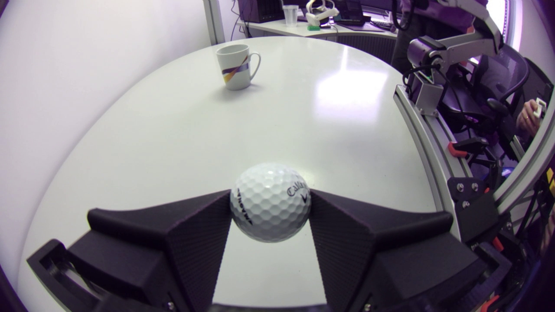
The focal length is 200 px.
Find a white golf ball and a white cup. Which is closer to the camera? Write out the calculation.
White golf ball: at (270, 192), depth ≈ 11.1 cm
White cup: at (234, 56), depth ≈ 40.4 cm
Depths: 11.1 < 40.4
Closer: white golf ball
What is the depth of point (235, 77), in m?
0.443
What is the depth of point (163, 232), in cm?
5.0
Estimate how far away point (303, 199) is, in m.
0.116
